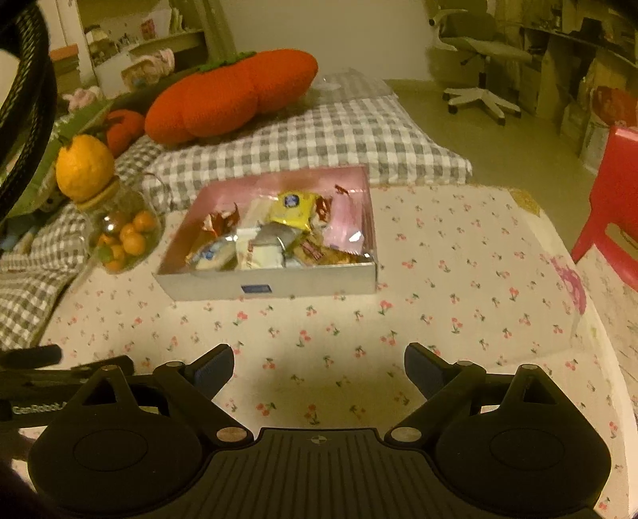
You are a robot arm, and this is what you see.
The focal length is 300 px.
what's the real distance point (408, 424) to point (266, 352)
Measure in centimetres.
about 23.0 centimeters
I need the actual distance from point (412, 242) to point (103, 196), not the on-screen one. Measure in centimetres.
about 42.4 centimeters
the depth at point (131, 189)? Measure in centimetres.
about 40.2 centimeters
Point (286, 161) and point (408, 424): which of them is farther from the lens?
point (286, 161)
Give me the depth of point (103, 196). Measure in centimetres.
about 32.7 centimeters
